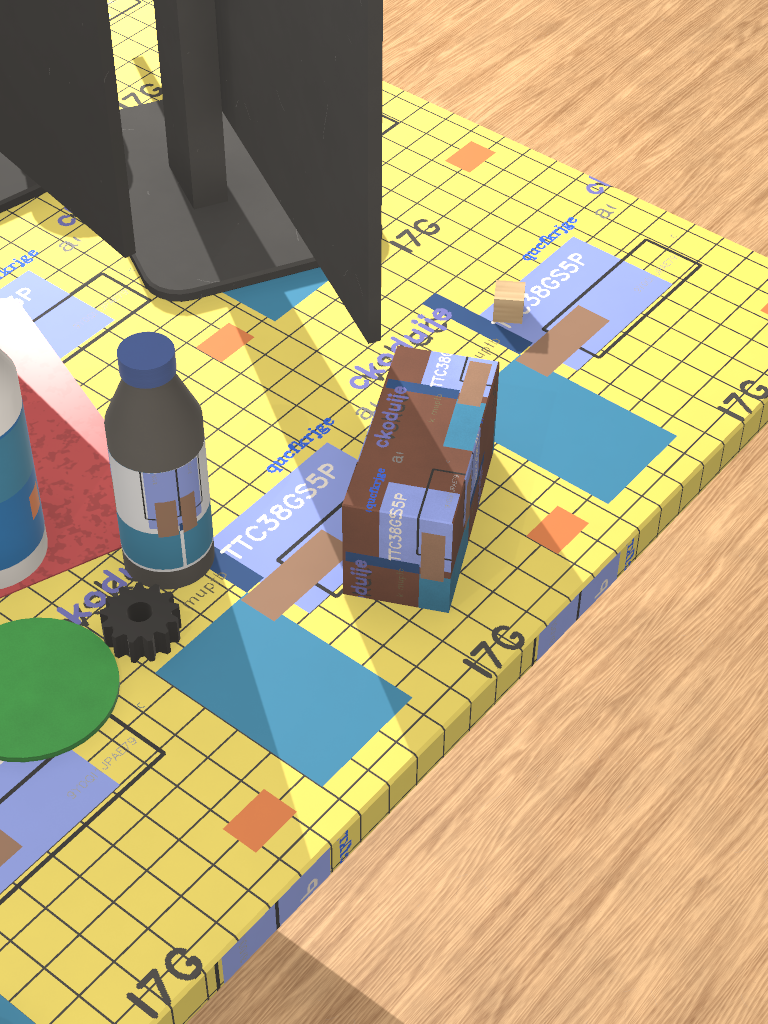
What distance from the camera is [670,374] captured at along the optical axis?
1.196 m

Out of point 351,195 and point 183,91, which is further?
point 183,91

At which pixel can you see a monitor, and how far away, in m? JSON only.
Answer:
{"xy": [292, 132], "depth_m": 1.116}

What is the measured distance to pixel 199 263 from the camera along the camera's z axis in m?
1.255

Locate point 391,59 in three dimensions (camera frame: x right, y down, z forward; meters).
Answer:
(0.011, -0.651, 2.692)

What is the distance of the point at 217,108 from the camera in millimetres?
1246

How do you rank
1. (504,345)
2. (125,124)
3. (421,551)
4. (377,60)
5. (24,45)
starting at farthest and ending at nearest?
(125,124) > (504,345) > (24,45) > (421,551) > (377,60)

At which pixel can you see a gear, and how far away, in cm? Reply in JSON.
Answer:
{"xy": [141, 622], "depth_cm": 102.6}

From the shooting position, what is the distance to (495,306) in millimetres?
1221

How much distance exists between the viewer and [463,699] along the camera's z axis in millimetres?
1013

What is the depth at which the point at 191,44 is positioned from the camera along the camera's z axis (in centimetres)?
120.4

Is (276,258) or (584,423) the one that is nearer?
(584,423)

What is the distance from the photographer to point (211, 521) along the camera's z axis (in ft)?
3.481

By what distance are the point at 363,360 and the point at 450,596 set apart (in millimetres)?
218

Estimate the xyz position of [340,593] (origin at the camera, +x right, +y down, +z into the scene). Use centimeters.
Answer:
(-2.5, 4.6, 106.5)

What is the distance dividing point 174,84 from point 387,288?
19.6cm

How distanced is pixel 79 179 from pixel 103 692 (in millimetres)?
320

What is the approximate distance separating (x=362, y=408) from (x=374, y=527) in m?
0.171

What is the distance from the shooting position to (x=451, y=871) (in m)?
1.747
